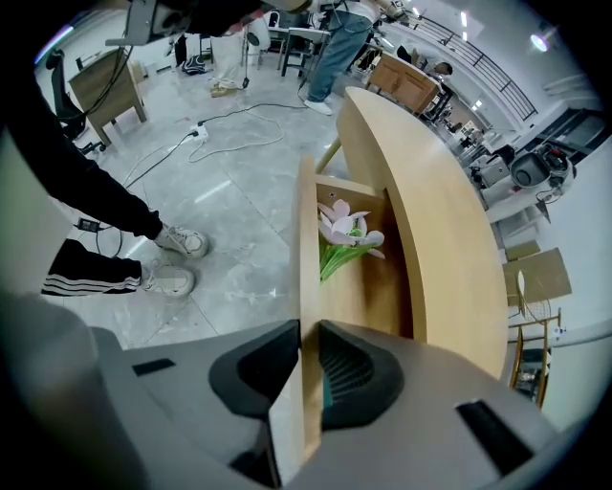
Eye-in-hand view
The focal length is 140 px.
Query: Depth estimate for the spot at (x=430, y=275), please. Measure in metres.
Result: About 0.110 metres
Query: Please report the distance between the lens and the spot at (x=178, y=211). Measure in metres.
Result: About 0.498 metres
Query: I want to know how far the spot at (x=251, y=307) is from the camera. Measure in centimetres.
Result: About 47.3 centimetres
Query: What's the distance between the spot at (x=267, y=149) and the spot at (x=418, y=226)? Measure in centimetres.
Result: About 88.1 centimetres
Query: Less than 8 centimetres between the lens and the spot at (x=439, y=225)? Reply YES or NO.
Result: NO
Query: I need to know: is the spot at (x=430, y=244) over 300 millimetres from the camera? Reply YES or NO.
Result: NO
